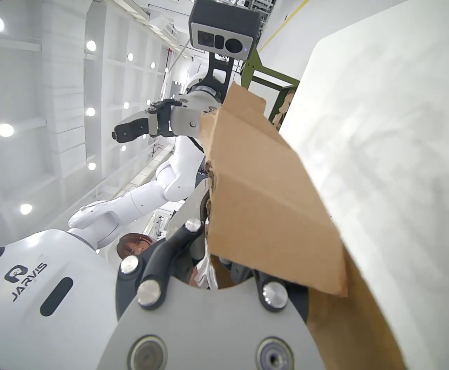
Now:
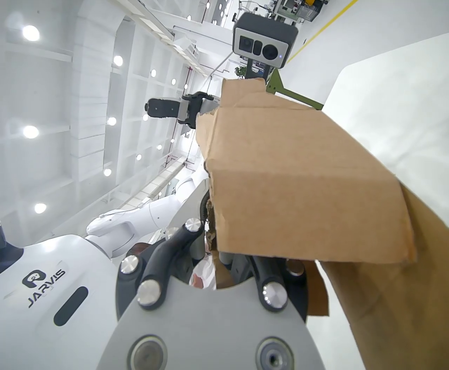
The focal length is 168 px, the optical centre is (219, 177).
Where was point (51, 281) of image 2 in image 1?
[33, 275]
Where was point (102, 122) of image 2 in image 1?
[81, 113]
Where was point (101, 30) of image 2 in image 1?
[70, 14]
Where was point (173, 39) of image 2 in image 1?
[148, 18]
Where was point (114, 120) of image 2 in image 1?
[93, 110]
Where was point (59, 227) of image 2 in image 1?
[48, 226]
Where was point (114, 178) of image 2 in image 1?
[100, 171]
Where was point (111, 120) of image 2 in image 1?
[89, 111]
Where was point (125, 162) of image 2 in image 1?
[109, 154]
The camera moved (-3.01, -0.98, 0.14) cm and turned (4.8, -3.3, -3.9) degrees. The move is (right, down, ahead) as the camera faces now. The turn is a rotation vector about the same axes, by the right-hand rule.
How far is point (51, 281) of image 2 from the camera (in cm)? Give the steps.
Same point in image 1: (33, 275)
Lens distortion: too large to triangulate
Depth by eye ≈ 26.0 cm
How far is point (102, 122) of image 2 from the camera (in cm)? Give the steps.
Same point in image 1: (81, 113)
Lens distortion: too large to triangulate
Depth by eye ≈ 384.2 cm
